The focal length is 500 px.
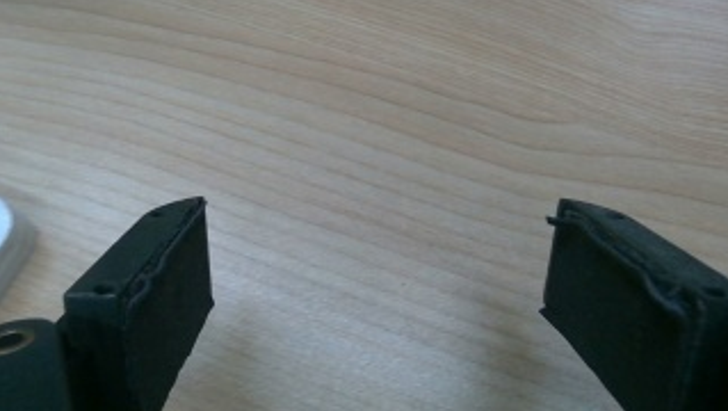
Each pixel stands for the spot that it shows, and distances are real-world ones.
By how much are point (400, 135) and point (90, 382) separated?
0.101 meters

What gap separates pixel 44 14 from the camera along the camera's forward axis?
0.530ft

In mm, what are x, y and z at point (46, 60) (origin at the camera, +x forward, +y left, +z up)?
(152, 102, 47)

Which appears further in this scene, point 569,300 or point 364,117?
point 364,117

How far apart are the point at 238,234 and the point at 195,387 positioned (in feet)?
0.123

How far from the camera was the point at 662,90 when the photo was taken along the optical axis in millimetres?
154

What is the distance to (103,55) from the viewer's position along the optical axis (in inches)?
6.04

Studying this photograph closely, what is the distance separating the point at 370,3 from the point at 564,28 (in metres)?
0.064

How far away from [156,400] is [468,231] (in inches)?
3.33

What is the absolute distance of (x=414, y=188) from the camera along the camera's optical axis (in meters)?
0.134

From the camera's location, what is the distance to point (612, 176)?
0.138 m

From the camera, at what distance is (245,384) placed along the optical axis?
0.109m

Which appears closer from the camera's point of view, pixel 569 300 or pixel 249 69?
pixel 569 300

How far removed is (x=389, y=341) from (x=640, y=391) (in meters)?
0.054

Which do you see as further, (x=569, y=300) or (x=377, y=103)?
(x=377, y=103)

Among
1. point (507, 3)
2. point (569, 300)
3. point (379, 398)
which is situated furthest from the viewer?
point (507, 3)

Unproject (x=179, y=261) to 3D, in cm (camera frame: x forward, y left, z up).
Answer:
(7.6, 2.9, -0.9)

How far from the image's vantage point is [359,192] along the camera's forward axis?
0.133 m

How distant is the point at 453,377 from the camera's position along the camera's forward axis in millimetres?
111

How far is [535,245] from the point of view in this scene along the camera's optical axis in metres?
0.128

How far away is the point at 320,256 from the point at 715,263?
0.319 ft

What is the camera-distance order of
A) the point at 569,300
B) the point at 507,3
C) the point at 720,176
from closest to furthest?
1. the point at 569,300
2. the point at 720,176
3. the point at 507,3

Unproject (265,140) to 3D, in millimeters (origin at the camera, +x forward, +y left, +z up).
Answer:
(140, 28, 19)
